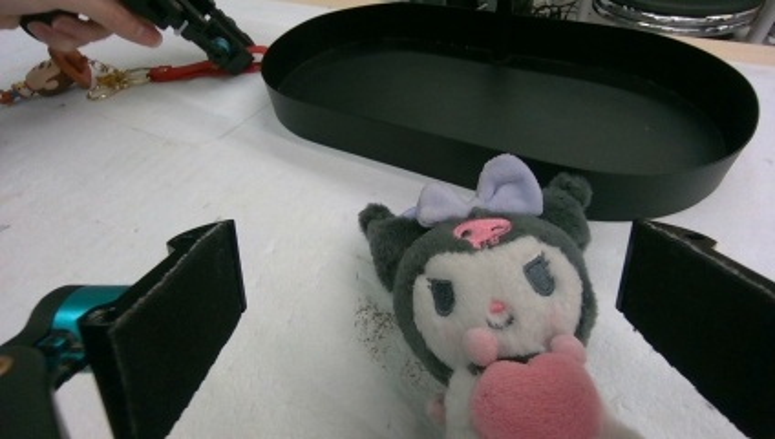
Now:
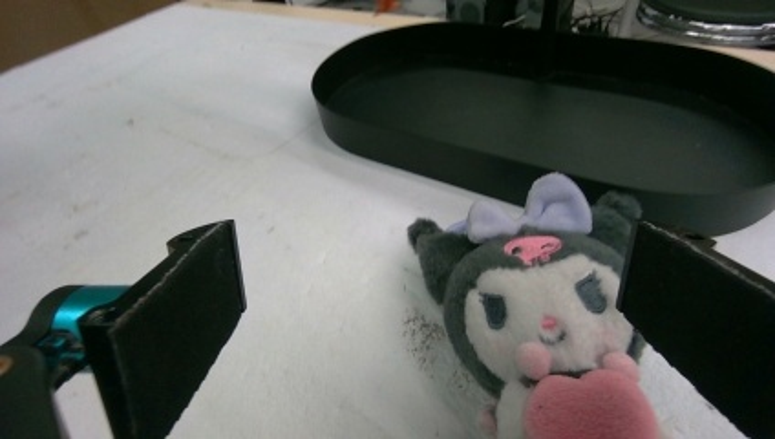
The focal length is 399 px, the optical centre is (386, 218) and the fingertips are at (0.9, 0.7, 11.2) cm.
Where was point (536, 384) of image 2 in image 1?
[483, 371]
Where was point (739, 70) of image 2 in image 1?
[687, 56]
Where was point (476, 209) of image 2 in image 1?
[426, 192]
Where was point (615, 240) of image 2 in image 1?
[565, 221]
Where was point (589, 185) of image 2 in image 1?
[543, 167]
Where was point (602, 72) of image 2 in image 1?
[558, 56]
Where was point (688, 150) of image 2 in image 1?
[638, 133]
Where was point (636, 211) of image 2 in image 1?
[587, 192]
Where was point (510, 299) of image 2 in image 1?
[459, 283]
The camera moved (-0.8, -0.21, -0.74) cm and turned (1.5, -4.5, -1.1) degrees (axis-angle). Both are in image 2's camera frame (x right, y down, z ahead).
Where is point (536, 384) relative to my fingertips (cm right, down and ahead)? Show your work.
Match in image 1: (483, 371)
Lens distortion: small
With the camera's turn undone = (483, 371) rotated by (-1.5, 4.5, 1.1) degrees = (515, 389)
Shift in x = 515 - 536 = -21 px
Pixels from centre = 515 - 386 = 129 px
Depth = (focal length · move right - pixels from centre · move ahead) / shift = (399 · (-0.8) - 129 · (-0.74)) / (-21) = (-319.2 - (-95.46)) / (-21) = -223.74 / (-21) = 10.7 cm
Right of the camera = (x - centre x) · depth / focal length = (536 - 386) · 10.7 / 399 = 4.0 cm
Down from the camera = (y - centre y) · depth / focal length = (384 - 218) · 10.7 / 399 = 4.5 cm
From the fingertips = (right, down, depth) - fingertips = (4.0, 4.5, 10.7) - (0.9, 0.7, 11.2) = (3.1, 3.8, -0.5) cm
Would the fingertips close on that exact spot? no
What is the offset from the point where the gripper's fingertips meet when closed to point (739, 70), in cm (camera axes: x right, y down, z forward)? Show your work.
Match in image 1: (687, 56)
Lens distortion: small
With the camera's turn undone = (687, 56) rotated by (-1.5, 4.5, 1.1) degrees = (739, 64)
Shift in y = 64 - 70 = -6 px, too small to triangulate
Estimated depth ≈ 23.3 cm
Right of the camera ≈ 20.8 cm
Down from the camera ≈ -8.8 cm
From the fingertips = (right, down, depth) - fingertips = (20.8, -8.8, 23.3) - (0.9, 0.7, 11.2) = (19.9, -9.5, 12.1) cm
Would the fingertips close on that exact spot? no
